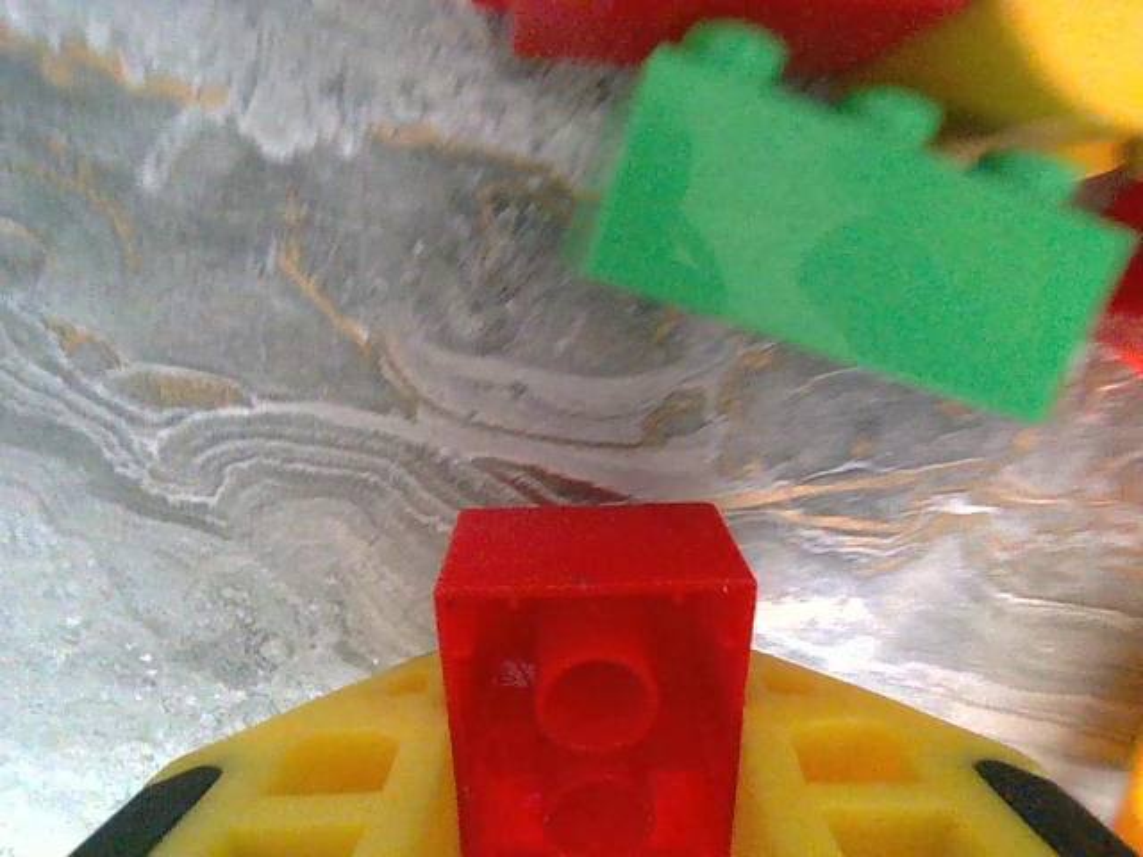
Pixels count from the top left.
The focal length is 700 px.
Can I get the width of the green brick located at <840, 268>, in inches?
0.9
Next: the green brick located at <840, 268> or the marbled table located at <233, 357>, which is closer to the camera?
green brick
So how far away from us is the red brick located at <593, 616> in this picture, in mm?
68
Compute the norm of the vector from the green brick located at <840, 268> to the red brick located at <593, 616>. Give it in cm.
4.0
